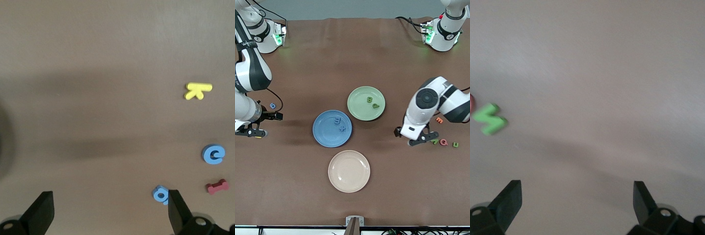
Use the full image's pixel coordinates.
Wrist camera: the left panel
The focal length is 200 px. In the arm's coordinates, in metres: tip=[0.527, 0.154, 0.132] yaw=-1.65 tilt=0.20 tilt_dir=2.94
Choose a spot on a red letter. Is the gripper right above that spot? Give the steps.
Red letter: pixel (218, 186)
Going straight down, the gripper lands at: (117, 135)
Offset right in the picture ≈ 0.160 m
Offset up in the picture ≈ -0.089 m
Picture right, in the arm's axes = (cos(yaw), sin(yaw)) = (cos(-1.65), sin(-1.65)) = (-0.079, -0.997)
Picture up, in the arm's axes = (-sin(yaw), cos(yaw)) = (0.997, -0.079)
Move = offset right × picture right + offset up × picture up = 0.160 × (-0.079, -0.997) + (-0.089) × (0.997, -0.079) = (-0.101, -0.152) m
Goal = tip + move = (0.527, 0.154) + (-0.101, -0.152) = (0.426, 0.002) m
Length of the move = √((-0.101)² + (-0.152)²) = 0.182 m
Lined up (within 0.02 m)? 0.182 ≥ 0.02, so no
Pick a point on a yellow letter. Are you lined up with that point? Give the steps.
Yellow letter: pixel (197, 91)
Going straight down, the gripper lands at: (117, 135)
Offset right in the picture ≈ 0.110 m
Offset up in the picture ≈ 0.065 m
Picture right, in the arm's axes = (cos(yaw), sin(yaw)) = (cos(-1.65), sin(-1.65)) = (-0.079, -0.997)
Picture up, in the arm's axes = (-sin(yaw), cos(yaw)) = (0.997, -0.079)
Move = offset right × picture right + offset up × picture up = 0.110 × (-0.079, -0.997) + 0.065 × (0.997, -0.079) = (0.056, -0.115) m
Goal = tip + move = (0.527, 0.154) + (0.056, -0.115) = (0.583, 0.039) m
Length of the move = √(0.056² + (-0.115)²) = 0.128 m
Lined up (within 0.02 m)? 0.128 ≥ 0.02, so no
